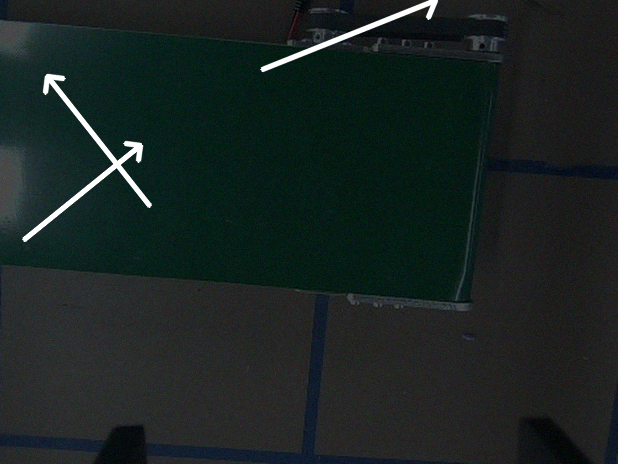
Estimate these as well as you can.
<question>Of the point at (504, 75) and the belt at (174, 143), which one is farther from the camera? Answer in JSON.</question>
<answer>{"value": "point at (504, 75)"}</answer>
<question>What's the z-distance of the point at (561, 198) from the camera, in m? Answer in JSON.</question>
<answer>{"value_m": 0.456}</answer>
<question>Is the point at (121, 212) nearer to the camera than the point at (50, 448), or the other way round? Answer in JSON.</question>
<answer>{"value": "point at (121, 212)"}</answer>
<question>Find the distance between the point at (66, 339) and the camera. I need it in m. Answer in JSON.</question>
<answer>{"value_m": 0.457}</answer>
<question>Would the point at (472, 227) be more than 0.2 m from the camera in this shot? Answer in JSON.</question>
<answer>{"value": true}</answer>
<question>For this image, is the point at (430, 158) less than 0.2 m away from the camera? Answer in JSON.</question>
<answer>{"value": false}</answer>
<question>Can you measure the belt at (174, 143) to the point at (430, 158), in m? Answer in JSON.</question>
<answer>{"value_m": 0.158}</answer>
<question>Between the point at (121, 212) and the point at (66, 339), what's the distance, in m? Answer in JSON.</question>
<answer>{"value_m": 0.140}</answer>
